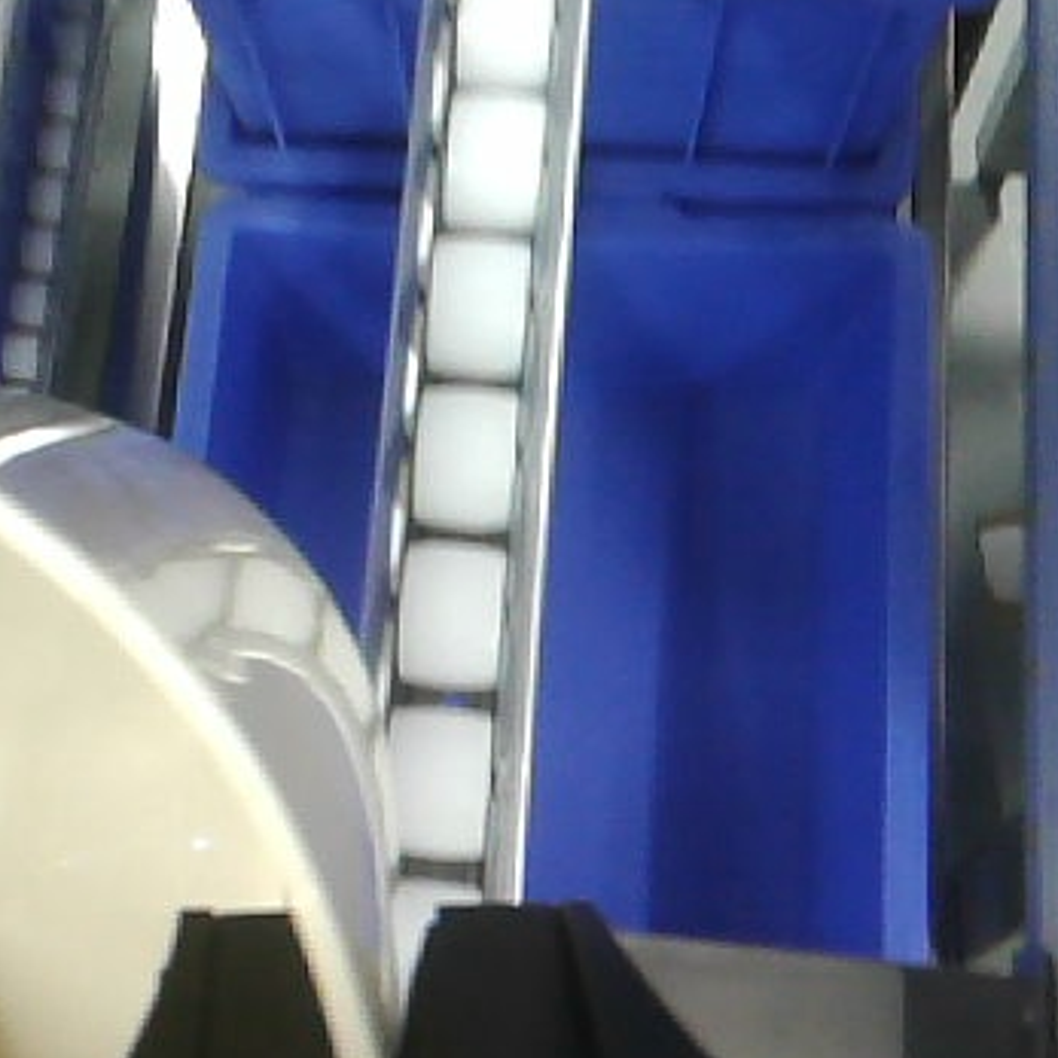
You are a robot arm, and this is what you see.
- Planning a pinch grasp: is the white rollers located at column 461, row 474 narrower than the 0.37 inches finger gap? Write 1 for yes and 0 for no.
- 0
- In this picture, how far from the camera is the rail located at column 843, row 1038?
- 13 inches
